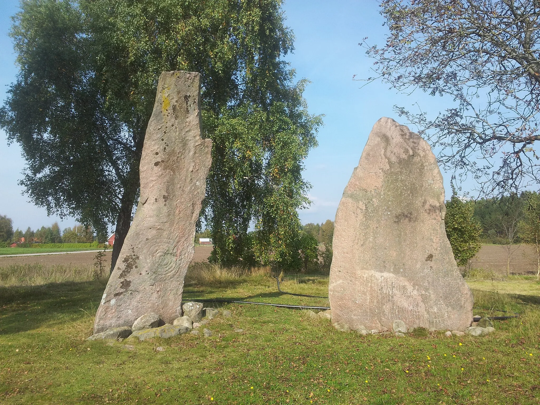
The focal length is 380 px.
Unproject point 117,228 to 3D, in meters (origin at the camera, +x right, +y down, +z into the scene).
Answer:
(-6.15, 1.06, 15.36)

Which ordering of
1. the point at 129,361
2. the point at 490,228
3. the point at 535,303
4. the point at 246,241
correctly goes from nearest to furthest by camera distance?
the point at 129,361 < the point at 535,303 < the point at 246,241 < the point at 490,228

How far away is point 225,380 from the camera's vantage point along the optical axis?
16.4 feet

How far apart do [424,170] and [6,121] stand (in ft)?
46.7

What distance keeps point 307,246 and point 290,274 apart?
67.1 inches

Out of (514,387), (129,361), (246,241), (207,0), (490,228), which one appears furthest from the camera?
(490,228)

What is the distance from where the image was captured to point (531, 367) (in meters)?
5.36

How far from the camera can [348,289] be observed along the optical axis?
24.0 feet

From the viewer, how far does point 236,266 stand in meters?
17.2

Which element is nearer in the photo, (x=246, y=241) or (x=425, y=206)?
(x=425, y=206)

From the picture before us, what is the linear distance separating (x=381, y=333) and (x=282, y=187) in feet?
26.1

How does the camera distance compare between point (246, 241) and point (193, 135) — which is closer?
point (193, 135)

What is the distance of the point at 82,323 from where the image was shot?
24.6ft

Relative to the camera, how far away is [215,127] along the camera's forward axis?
547 inches

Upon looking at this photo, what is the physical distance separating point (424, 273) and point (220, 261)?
37.5 feet

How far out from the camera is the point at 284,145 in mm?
14289

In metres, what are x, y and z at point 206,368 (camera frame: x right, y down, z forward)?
(-0.91, 2.38, 5.46)

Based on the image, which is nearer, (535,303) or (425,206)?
(425,206)

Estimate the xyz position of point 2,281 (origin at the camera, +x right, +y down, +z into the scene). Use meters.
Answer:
(-10.10, 2.97, 14.38)

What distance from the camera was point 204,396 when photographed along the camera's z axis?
180 inches

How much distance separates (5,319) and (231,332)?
5162 mm

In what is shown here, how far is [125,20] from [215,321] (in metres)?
11.4

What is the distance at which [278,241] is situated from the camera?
48.4 feet
